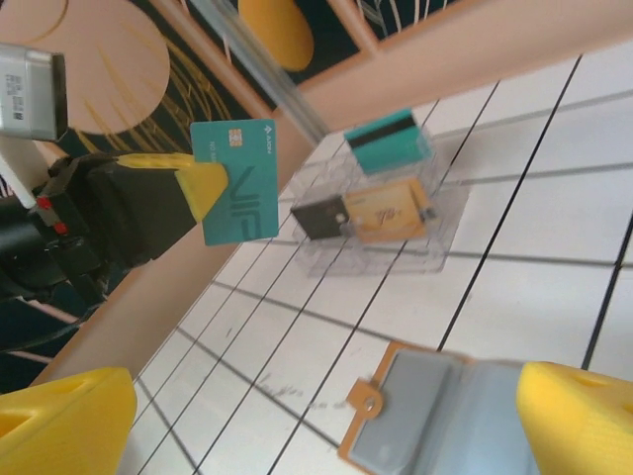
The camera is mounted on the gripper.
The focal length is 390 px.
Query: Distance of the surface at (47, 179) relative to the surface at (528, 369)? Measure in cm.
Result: Somewhere around 24.9 centimeters.
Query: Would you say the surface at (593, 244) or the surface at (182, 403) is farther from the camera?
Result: It's the surface at (182, 403).
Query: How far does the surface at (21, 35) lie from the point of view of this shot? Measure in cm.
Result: Approximately 60.3 centimeters.
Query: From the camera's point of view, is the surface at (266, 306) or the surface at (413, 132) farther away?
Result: The surface at (266, 306), it's more distant.
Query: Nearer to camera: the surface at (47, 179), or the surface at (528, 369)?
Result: It looks like the surface at (528, 369) is nearer.
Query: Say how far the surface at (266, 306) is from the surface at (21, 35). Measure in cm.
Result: Estimated: 57.0 centimeters.
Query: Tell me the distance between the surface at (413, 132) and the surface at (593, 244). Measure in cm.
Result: It's about 17.6 centimeters.
